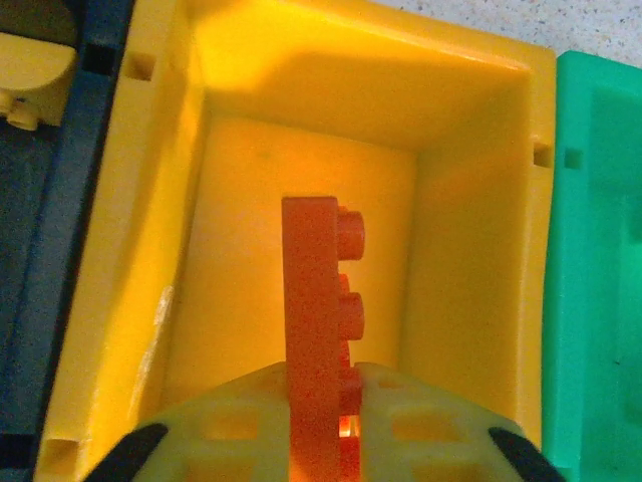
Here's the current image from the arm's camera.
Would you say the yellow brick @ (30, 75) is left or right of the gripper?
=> left
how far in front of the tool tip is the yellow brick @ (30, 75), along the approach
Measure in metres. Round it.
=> 0.07 metres
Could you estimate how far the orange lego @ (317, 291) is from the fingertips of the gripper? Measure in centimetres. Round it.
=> 3 centimetres
